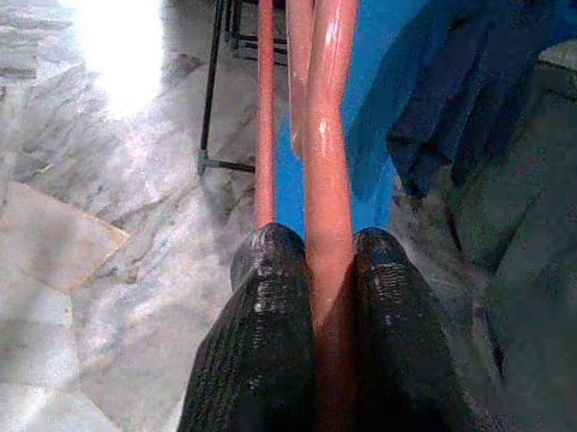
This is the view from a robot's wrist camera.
Taking 180 cm as the threshold, is the point at 193,311 beyond it from the camera?
1. No
2. Yes
Answer: 1.
Looking at this photo, what's the depth of the point at 106,430?
1. 76.3 cm
2. 151.6 cm
3. 599.3 cm
4. 301.4 cm
Answer: 1.
What distance is the point at 121,253 from the camera at?
1. 62.3 cm
2. 37.5 cm
3. 103.5 cm
4. 22.6 cm
Answer: 3.
Compute the depth of the point at 431,135 in camera coordinates.
1. 60.3 cm
2. 19.9 cm
3. 34.6 cm
4. 11.4 cm
Answer: 1.
Please report the distance between the lens and the point at 364,292.
1. 31.8 cm
2. 3.5 cm
3. 7.3 cm
4. 15.2 cm
Answer: 3.
